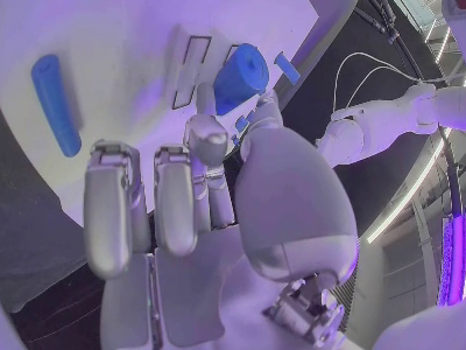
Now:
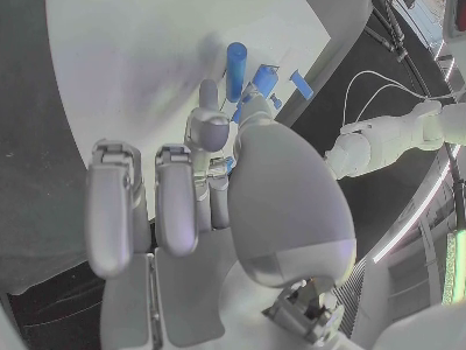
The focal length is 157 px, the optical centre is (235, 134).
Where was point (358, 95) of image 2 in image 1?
[348, 78]
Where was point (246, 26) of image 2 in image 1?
[212, 1]
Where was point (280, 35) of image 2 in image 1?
[258, 12]
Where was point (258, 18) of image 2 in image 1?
out of view
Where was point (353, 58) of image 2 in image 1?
[343, 41]
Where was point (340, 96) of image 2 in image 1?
[330, 79]
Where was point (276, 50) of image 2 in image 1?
[255, 30]
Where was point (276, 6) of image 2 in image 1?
out of view
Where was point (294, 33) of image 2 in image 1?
[276, 10]
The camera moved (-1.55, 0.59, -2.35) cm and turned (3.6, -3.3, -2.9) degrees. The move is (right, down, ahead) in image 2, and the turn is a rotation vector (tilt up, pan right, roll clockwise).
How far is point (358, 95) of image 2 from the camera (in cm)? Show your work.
Match in image 1: (348, 78)
Lens distortion: too large to triangulate
Depth by eye ~ 56.4 cm
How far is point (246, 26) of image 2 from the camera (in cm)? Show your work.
Match in image 1: (212, 1)
Lens distortion: too large to triangulate
Depth by eye ~ 11.9 cm
